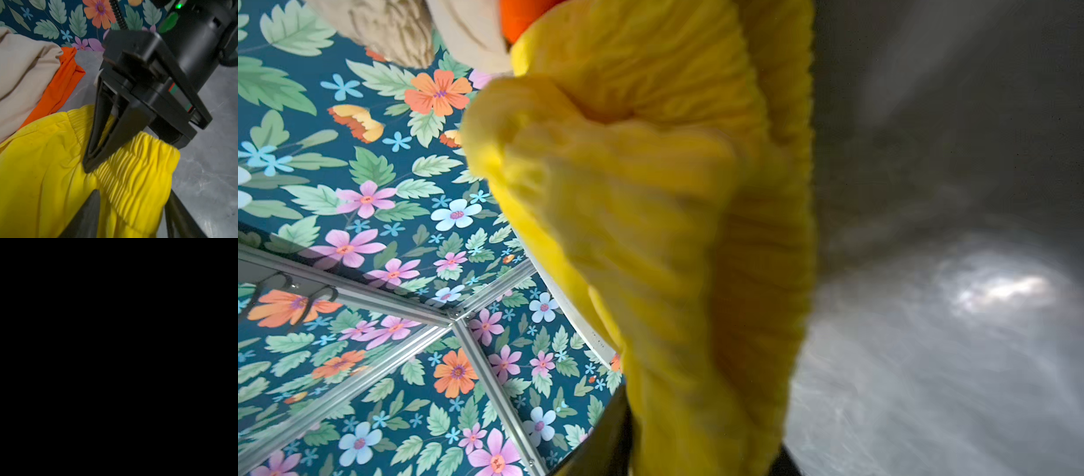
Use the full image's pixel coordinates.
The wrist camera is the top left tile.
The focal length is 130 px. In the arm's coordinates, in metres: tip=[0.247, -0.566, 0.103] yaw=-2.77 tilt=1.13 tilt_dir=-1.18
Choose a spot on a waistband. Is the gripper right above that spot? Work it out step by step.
Waistband: pixel (135, 165)
Spot straight below the gripper: (131, 197)
Error right in the image ~ 0.004 m
Error up in the image ~ 0.015 m
Image right, in the arm's axes = (cos(yaw), sin(yaw)) = (cos(-2.77), sin(-2.77)) = (-0.932, -0.363)
Image up, in the arm's axes = (-sin(yaw), cos(yaw)) = (0.363, -0.932)
Move = error right * image right + error up * image up = 0.004 * (-0.932, -0.363) + 0.015 * (0.363, -0.932) = (0.002, -0.015) m
Goal = tip + move = (0.247, -0.566) + (0.002, -0.015) = (0.249, -0.581) m
Distance to move = sqrt(0.002**2 + (-0.015)**2) = 0.015 m
Lined up (within 0.02 m)? 0.015 < 0.02, so yes
